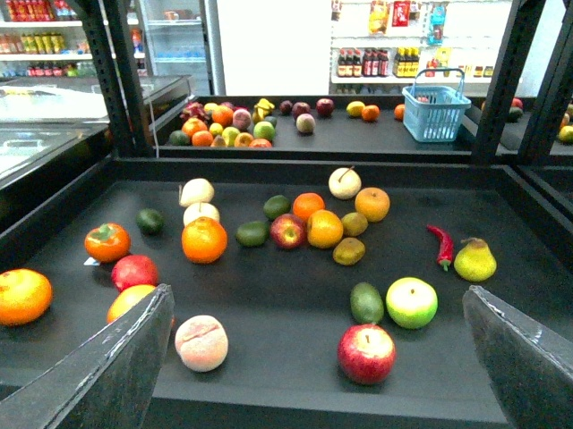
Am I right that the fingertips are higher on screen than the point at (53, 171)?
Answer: no
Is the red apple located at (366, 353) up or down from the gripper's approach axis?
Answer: down
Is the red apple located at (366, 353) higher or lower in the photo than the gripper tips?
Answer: lower
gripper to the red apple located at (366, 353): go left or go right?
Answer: right
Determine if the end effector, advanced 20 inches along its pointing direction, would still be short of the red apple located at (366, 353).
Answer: no
